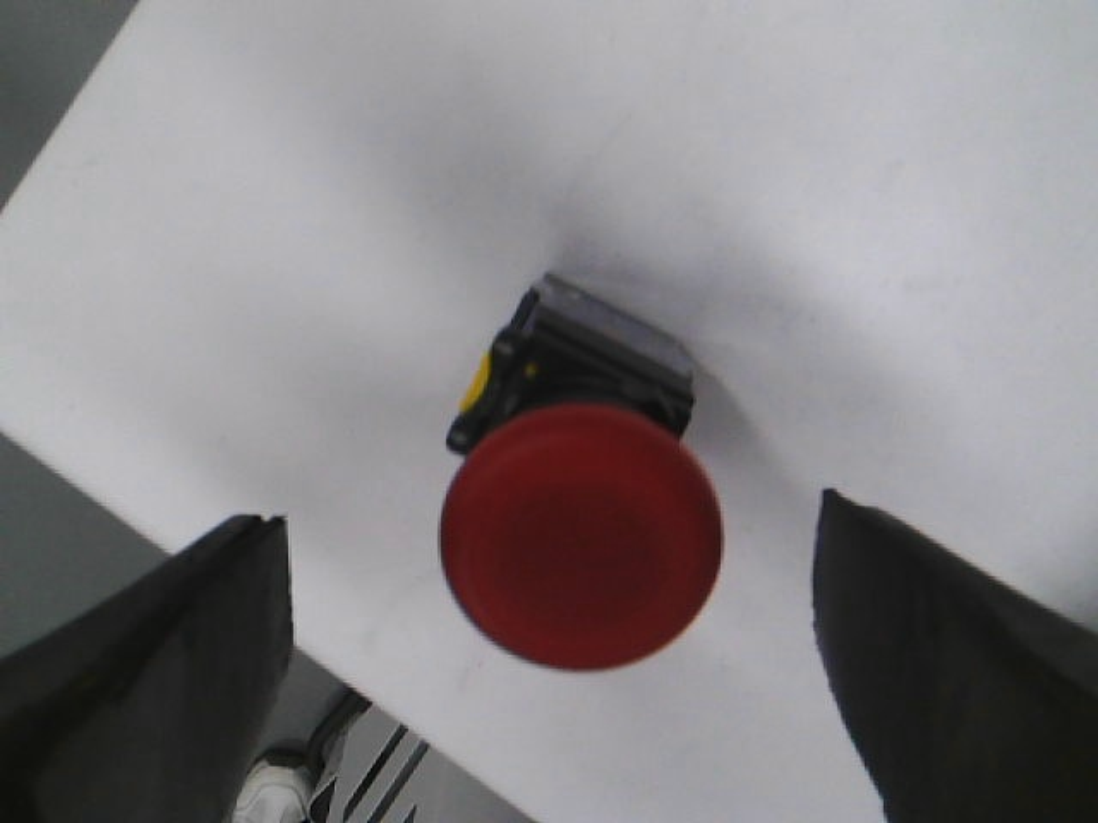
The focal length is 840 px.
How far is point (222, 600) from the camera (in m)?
0.092
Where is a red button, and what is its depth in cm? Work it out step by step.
Position in the image: (580, 535)
Opposite edges: (441, 535), (721, 535)
Apparent size = 721 - 441 = 280 px
Actual size ≈ 3.8 cm
Distance from the camera = focal length × actual size / apparent size = 840 × 3.8 / 280 = 11.4 cm
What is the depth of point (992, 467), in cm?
18.9
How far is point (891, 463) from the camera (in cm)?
19.0
